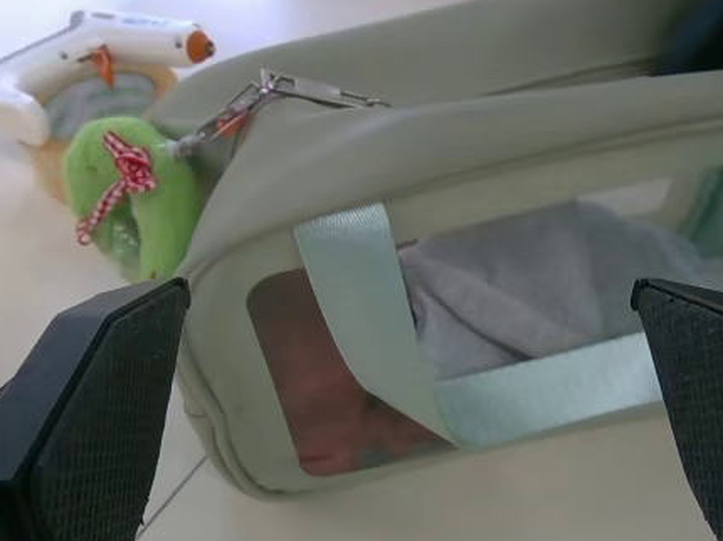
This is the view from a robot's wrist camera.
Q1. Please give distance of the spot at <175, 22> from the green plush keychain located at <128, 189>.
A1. 21.9 cm

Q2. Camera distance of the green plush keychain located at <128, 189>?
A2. 23.0 cm

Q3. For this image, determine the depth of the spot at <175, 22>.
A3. 40.6 cm

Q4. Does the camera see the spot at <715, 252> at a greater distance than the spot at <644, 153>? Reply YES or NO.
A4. YES

